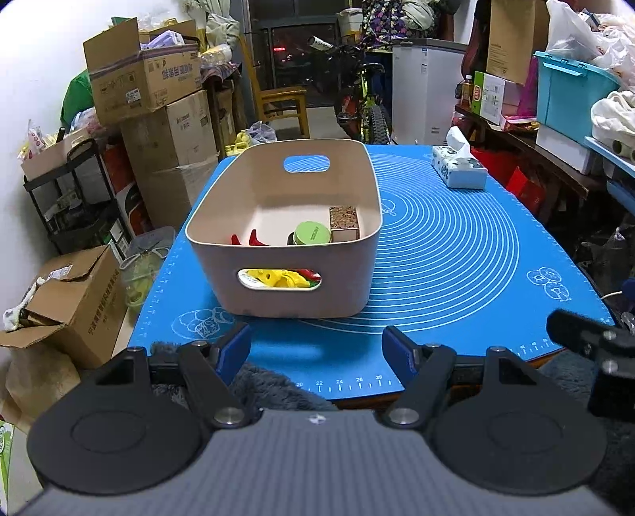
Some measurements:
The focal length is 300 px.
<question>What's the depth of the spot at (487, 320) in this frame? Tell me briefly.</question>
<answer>Relative to the camera, the spot at (487, 320) sits at a depth of 313 millimetres.</answer>
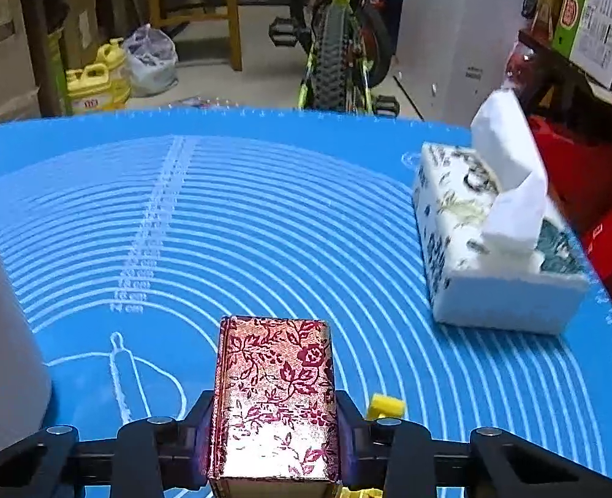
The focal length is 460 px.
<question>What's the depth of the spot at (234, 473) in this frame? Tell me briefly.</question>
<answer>Relative to the camera, the spot at (234, 473) sits at a depth of 96 millimetres.</answer>
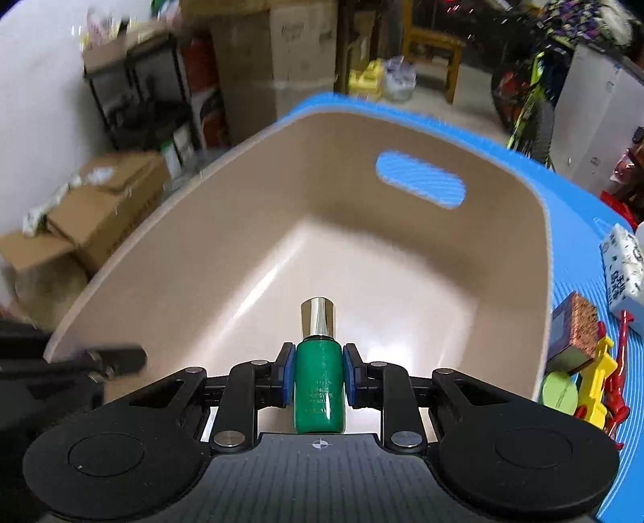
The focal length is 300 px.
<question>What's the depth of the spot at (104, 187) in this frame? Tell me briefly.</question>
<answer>Relative to the camera, the spot at (104, 187) sits at a depth of 699 millimetres.</answer>
